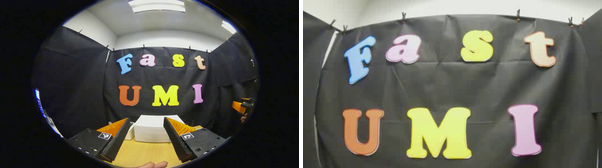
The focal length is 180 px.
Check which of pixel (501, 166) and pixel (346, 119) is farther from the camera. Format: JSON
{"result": "pixel (346, 119)"}
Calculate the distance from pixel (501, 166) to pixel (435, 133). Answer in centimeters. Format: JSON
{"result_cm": 41.4}
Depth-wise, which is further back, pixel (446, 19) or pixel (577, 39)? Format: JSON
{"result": "pixel (446, 19)"}
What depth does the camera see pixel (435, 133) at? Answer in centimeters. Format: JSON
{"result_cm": 95.3}
